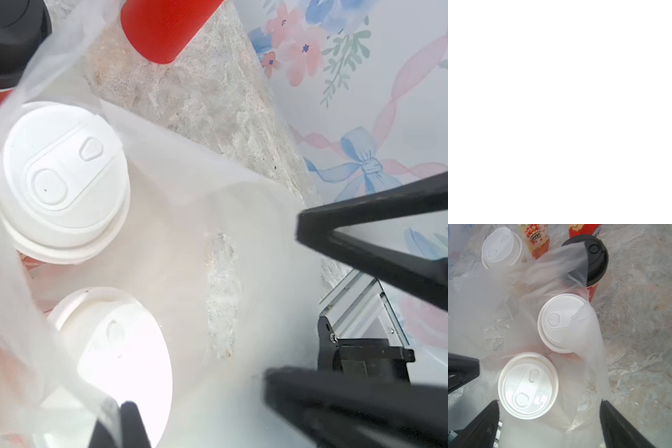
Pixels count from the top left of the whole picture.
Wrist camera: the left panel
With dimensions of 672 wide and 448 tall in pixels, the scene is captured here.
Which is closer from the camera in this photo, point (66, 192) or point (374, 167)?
point (66, 192)

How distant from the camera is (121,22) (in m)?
0.458

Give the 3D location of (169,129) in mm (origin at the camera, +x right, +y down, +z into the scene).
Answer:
(-79, -124, 470)

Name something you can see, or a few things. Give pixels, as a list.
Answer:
- clear carrier bag (224,189)

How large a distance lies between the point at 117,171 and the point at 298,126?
0.633 meters

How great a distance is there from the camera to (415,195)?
0.154m

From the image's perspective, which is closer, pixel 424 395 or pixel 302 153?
pixel 424 395

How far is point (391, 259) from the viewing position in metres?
0.173

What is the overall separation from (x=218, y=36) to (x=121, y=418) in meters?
0.634

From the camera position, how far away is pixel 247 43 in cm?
67.1

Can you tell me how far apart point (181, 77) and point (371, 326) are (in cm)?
53.5

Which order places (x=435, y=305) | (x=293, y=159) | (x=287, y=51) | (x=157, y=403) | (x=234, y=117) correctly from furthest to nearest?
(x=287, y=51) → (x=293, y=159) → (x=234, y=117) → (x=435, y=305) → (x=157, y=403)

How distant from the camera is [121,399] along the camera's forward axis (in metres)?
0.129

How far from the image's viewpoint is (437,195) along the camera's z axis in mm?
153

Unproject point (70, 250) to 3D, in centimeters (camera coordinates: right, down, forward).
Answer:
(-7.5, 1.2, 15.0)

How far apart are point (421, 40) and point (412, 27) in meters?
0.023

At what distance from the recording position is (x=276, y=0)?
0.703 m

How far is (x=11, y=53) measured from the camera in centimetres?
15.8
